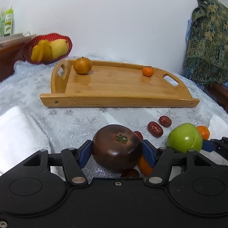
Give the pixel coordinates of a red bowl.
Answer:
(30, 50)

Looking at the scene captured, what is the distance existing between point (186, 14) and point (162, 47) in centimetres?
30.5

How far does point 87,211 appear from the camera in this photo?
1.61 inches

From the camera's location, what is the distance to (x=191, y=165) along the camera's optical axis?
0.068 m

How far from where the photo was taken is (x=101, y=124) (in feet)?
0.716

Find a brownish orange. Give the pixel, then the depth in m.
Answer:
[82, 66], 0.324 m

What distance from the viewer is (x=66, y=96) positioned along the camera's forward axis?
21.6 cm

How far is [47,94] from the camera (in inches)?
8.25

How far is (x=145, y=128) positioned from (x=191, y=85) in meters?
0.457

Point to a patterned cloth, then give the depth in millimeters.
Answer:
[215,43], 560 millimeters

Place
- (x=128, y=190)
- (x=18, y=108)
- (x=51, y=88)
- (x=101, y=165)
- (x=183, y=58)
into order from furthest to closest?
(x=183, y=58) → (x=51, y=88) → (x=18, y=108) → (x=101, y=165) → (x=128, y=190)

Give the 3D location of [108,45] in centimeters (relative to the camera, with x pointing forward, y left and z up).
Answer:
(66.2, 3.4, 38.4)

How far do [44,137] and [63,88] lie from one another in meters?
0.127

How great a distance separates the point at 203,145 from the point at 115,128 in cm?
15.2

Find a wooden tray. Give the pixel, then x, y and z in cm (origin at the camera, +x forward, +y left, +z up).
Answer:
(118, 86), at (31.8, -1.1, 6.9)

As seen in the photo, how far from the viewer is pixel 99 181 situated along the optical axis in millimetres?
61

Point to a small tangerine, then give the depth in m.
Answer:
[148, 71], 0.407 m

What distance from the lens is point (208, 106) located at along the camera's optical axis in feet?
1.164

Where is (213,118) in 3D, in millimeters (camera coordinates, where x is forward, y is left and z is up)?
(287, -277, -15)

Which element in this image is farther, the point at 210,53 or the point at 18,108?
the point at 210,53

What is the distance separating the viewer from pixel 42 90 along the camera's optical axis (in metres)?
0.270

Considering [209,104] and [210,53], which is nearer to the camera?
[209,104]

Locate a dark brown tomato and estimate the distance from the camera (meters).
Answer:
[116, 147], 0.130 meters
